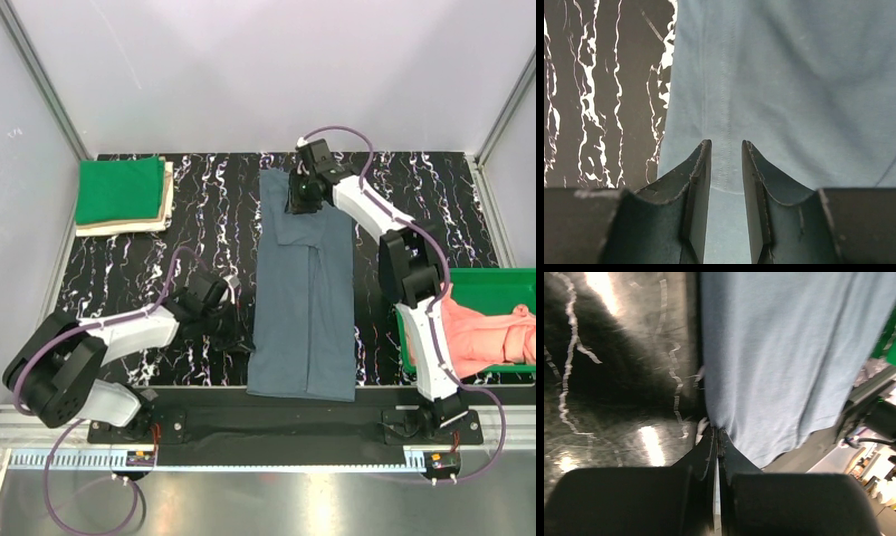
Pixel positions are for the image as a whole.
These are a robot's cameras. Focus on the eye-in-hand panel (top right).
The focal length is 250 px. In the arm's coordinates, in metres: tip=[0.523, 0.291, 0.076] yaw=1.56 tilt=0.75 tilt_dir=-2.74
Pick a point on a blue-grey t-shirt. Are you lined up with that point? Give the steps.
Blue-grey t-shirt: at (801, 67)
Going straight down, the gripper lands at: (749, 126)
Gap right in the picture ≈ 0.038 m
Gap up in the picture ≈ 0.045 m
Picture right, in the arm's axes = (cos(yaw), sin(yaw)) = (cos(1.56), sin(1.56)) = (0.011, 1.000)
Picture up, in the arm's axes = (-sin(yaw), cos(yaw)) = (-1.000, 0.011)
Move = gap right × picture right + gap up × picture up = 0.038 × (0.011, 1.000) + 0.045 × (-1.000, 0.011) = (-0.045, 0.038) m
New position = tip + move = (0.523, 0.291) + (-0.045, 0.038) = (0.478, 0.329) m
Distance to move = √((-0.045)² + 0.038²) = 0.059 m
Lined up (within 0.02 m)? 0.059 ≥ 0.02, so no
